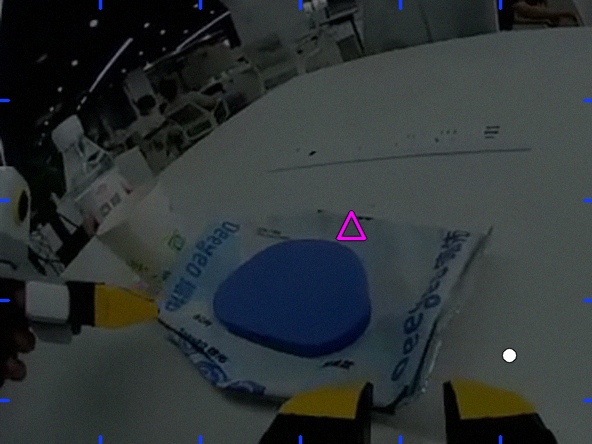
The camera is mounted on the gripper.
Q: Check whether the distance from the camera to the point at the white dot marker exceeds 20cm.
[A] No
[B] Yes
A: A
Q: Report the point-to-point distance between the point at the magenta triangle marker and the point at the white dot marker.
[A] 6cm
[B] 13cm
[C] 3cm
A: B
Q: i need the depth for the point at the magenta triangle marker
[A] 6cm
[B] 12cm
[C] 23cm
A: C
